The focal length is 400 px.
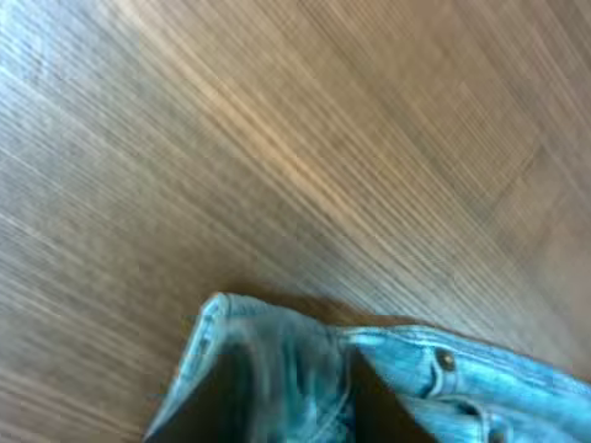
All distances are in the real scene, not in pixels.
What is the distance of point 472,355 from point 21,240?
17.5 centimetres

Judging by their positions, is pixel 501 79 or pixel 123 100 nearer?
pixel 123 100

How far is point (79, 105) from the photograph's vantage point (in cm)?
10.8

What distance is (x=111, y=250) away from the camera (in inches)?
4.51

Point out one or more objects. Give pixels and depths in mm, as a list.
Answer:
- waistband (275, 323): 132 mm

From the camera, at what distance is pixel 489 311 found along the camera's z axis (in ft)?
0.589

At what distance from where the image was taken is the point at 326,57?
135 mm

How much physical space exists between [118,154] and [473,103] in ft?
0.447

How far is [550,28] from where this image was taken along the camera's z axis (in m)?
0.177

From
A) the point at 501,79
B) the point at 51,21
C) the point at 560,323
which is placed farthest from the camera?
the point at 560,323

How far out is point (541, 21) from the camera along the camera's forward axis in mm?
174

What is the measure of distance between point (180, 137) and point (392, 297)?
0.322 ft

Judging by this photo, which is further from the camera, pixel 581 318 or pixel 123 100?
pixel 581 318

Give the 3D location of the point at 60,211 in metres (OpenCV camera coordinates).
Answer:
(-0.064, -0.003, 0.109)

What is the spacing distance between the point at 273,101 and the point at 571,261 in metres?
0.174

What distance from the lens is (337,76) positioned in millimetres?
138

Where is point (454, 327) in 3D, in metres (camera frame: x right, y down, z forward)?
(0.069, 0.046, 0.172)

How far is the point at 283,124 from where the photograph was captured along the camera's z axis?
0.431ft
